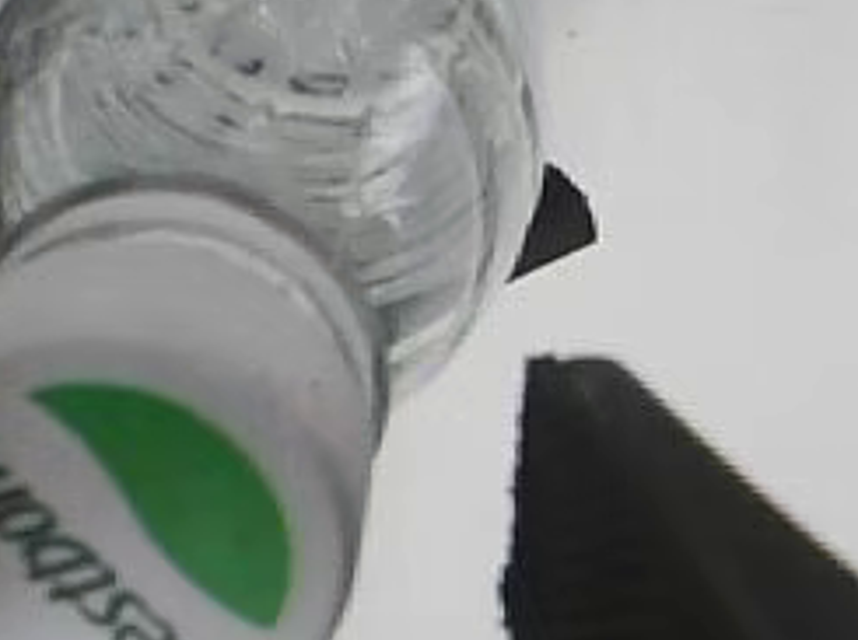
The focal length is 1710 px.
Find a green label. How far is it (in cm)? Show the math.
Location: (197, 491)
Opposite edges: (101, 385), (285, 595)
Apparent size = √((285 − 101)² + (595 − 385)²) = 279 px
Physical size ≈ 1.8 cm
Distance = focal length × physical size / apparent size = 1710 × 1.8 / 279 = 11.0 cm
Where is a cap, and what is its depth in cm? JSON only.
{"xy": [134, 442], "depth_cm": 10.9}
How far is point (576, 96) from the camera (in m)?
0.282
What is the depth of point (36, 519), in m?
0.112
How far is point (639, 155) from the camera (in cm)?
28.4
